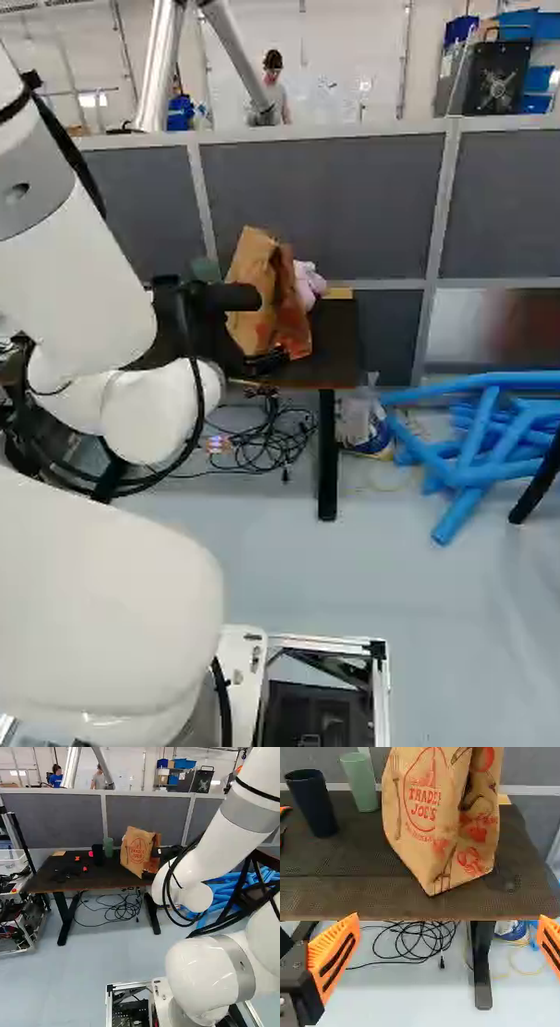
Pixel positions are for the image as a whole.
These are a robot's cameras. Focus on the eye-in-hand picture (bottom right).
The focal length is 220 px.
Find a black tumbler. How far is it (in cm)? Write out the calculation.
Pixel: (311, 802)
Opposite edges: (300, 808), (329, 796)
Apparent size = √((329 - 300)² + (808 - 796)²) = 31 px
Real size ≈ 7.8 cm
Depth = focal length × real size / apparent size = 220 × 7.8 / 31 = 55.4 cm
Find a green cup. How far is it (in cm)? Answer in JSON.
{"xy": [360, 783], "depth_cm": 68.8}
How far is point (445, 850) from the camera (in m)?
0.414
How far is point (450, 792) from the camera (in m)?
0.350
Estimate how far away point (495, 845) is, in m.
0.471
